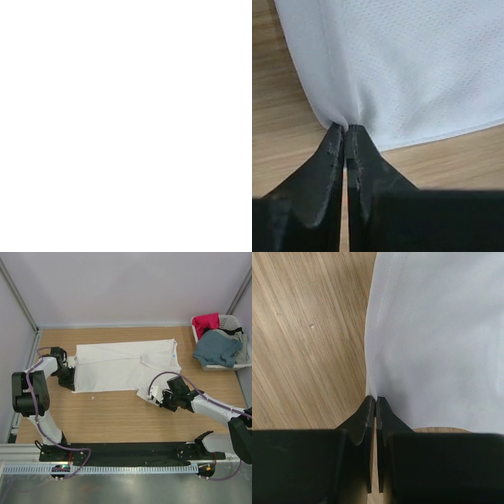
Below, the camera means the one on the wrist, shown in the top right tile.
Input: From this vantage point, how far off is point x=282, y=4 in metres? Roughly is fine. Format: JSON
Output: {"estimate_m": 0.11}
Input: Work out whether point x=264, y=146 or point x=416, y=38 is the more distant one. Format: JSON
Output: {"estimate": "point x=264, y=146"}
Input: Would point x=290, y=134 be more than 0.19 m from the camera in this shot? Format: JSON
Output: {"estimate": false}
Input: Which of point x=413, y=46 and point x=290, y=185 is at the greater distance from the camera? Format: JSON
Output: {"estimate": "point x=413, y=46"}
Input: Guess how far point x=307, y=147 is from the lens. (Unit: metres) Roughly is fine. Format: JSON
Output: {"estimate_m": 0.16}
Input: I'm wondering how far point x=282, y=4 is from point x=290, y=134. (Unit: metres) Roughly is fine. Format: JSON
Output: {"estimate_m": 0.05}
